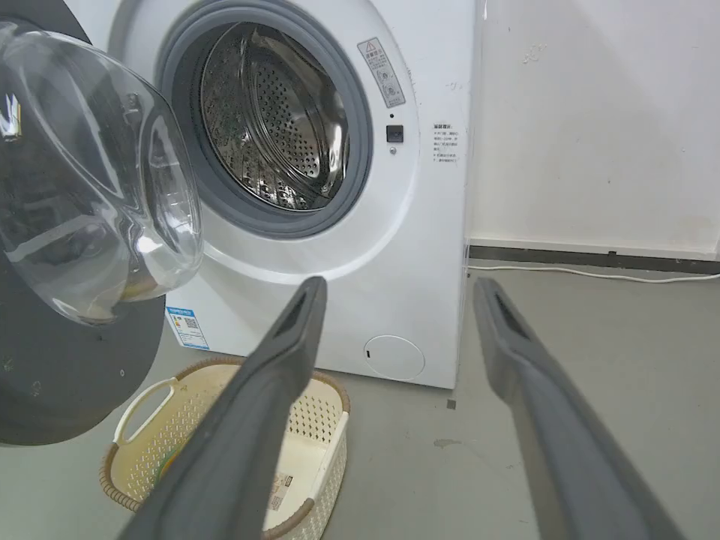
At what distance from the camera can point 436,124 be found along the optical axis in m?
0.435

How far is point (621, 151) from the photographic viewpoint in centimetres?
82.7

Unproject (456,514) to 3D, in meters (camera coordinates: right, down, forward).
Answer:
(0.138, 0.353, 0.516)

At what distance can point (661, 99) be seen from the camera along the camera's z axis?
0.748 meters

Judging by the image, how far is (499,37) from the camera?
79.5cm

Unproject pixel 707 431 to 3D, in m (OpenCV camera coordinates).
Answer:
(0.583, 0.273, 0.554)

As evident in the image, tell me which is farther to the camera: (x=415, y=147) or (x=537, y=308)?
(x=537, y=308)

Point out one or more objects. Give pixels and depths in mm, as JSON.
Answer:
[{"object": "door", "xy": [25, 375], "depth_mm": 270}]

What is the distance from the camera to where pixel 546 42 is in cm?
76.9

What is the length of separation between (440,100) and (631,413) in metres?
0.624

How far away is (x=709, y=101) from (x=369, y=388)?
0.964 metres

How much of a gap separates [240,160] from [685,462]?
37.27 inches

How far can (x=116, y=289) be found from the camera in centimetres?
34.5

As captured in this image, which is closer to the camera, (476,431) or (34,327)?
(34,327)

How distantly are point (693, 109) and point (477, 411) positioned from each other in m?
0.818

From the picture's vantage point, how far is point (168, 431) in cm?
57.9

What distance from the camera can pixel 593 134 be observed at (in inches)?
32.71

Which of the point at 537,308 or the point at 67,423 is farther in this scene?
the point at 537,308
